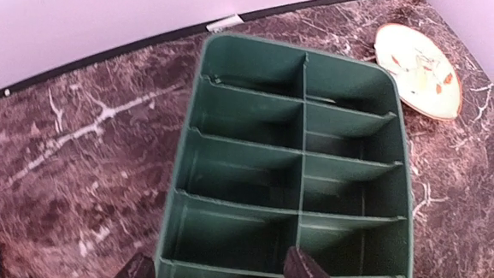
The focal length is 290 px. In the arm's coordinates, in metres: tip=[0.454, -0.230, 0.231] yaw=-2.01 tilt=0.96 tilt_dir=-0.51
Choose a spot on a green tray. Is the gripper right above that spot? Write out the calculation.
Green tray: pixel (291, 155)
Going straight down, the gripper lands at: (201, 267)
Gap right in the picture ≈ 0.089 m
Gap up in the picture ≈ 0.103 m
Picture right, in the arm's axes = (cos(yaw), sin(yaw)) = (cos(-2.01), sin(-2.01)) = (-0.425, -0.905)
Picture up, in the arm's axes = (-sin(yaw), cos(yaw)) = (0.905, -0.425)
Move = gap right * picture right + gap up * picture up = 0.089 * (-0.425, -0.905) + 0.103 * (0.905, -0.425) = (0.055, -0.124) m
Target = tip + move = (0.454, -0.230) + (0.055, -0.124) = (0.509, -0.354) m
Distance to move = sqrt(0.055^2 + (-0.124)^2) = 0.136 m
Lined up (within 0.02 m)? 0.136 >= 0.02, so no
